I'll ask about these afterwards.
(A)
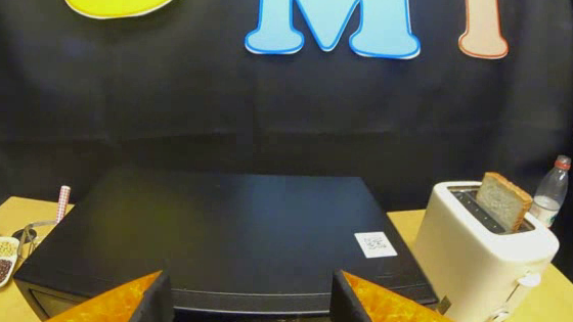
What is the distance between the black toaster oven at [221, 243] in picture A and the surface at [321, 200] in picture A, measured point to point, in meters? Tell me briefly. Straight line: 0.127 metres.
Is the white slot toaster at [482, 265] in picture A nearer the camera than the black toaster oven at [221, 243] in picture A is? no
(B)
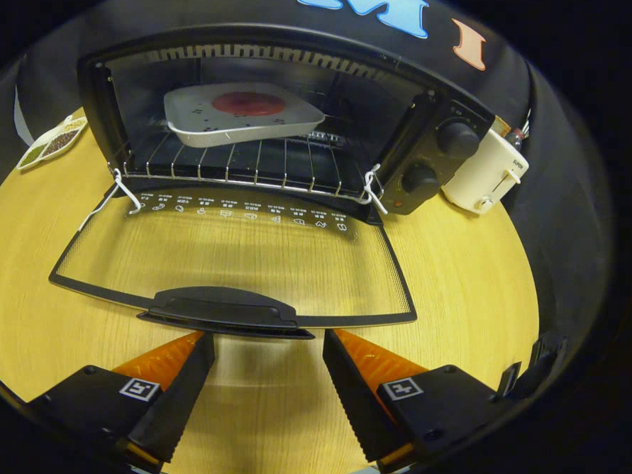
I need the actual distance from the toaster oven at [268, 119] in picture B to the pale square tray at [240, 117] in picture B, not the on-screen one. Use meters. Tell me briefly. Somewhere around 0.028 metres.
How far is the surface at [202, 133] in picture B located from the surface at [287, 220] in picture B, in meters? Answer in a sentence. It's about 0.124 metres.
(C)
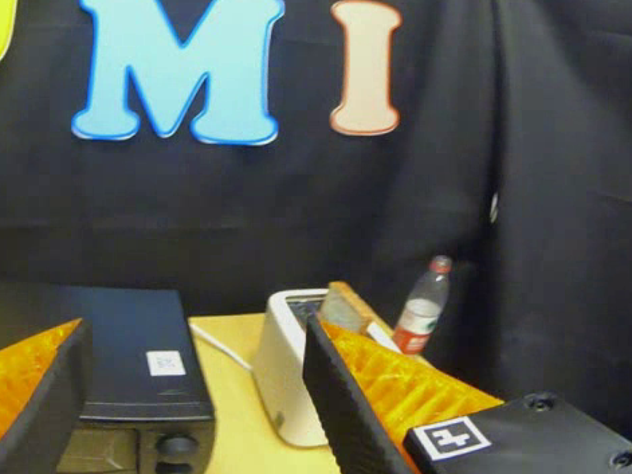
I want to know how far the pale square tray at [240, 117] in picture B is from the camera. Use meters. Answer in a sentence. I'd estimate 0.189 metres.
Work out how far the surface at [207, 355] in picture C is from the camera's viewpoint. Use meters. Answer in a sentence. It's 0.646 metres away.
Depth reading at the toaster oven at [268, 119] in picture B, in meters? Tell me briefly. About 0.197 metres from the camera.
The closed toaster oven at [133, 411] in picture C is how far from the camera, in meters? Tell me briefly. 0.297 metres.
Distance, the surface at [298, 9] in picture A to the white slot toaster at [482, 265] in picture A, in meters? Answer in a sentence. I get 0.553 metres.
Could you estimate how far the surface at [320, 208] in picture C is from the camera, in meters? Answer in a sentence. It's roughly 0.867 metres from the lens.
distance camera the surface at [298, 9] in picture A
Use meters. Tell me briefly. Depth: 0.547 metres.
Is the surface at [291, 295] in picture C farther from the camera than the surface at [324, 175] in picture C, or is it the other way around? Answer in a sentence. The surface at [324, 175] in picture C is the farther one.
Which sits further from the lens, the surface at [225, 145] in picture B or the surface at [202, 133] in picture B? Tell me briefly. The surface at [225, 145] in picture B, by depth.
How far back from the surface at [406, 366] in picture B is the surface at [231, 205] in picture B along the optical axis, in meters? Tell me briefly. By about 0.118 metres.
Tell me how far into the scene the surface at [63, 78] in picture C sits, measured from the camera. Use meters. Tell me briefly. Approximately 0.545 metres.
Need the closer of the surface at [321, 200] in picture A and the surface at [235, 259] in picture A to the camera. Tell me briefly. The surface at [235, 259] in picture A.
